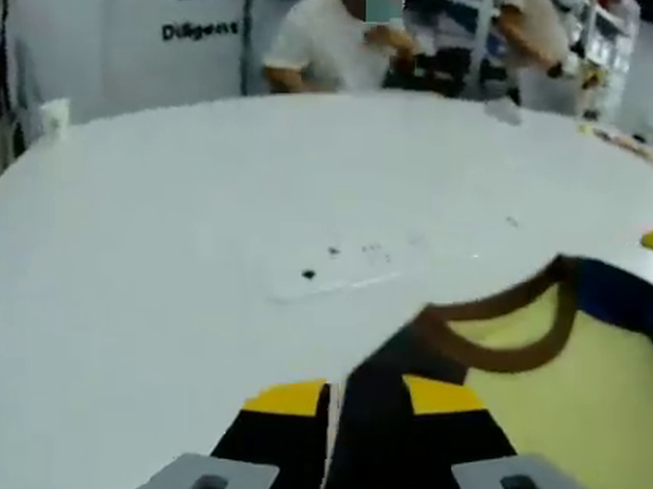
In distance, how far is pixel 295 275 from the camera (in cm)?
25.1

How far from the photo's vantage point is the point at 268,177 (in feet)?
1.25

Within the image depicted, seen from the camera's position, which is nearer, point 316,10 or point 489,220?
point 489,220

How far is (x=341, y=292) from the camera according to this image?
0.24 meters

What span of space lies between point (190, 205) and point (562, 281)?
0.35 metres

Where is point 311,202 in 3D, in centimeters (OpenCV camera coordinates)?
(-1.5, -4.2, 34.0)

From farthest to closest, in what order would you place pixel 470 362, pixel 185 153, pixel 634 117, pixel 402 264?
1. pixel 634 117
2. pixel 185 153
3. pixel 402 264
4. pixel 470 362

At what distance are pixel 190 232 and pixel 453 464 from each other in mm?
279

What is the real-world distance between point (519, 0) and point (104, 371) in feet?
5.52

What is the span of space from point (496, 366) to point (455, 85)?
7.575ft

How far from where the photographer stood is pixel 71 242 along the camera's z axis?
262 mm

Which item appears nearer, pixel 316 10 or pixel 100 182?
pixel 100 182

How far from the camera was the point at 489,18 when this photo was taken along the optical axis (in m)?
1.73

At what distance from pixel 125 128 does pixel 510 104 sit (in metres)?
0.94

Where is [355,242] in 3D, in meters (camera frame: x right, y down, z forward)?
(0.025, -0.002, 0.289)

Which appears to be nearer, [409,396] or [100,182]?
[409,396]

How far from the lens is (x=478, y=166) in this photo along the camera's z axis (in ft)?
1.52

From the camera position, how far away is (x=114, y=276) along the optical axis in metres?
0.23

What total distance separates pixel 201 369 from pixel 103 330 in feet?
0.27

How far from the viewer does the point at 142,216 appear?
0.30 m

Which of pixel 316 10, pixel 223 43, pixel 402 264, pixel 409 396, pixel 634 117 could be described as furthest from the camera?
pixel 634 117

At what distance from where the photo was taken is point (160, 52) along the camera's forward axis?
1.80 meters

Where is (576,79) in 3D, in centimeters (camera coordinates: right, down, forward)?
(107.9, -72.6, 103.2)
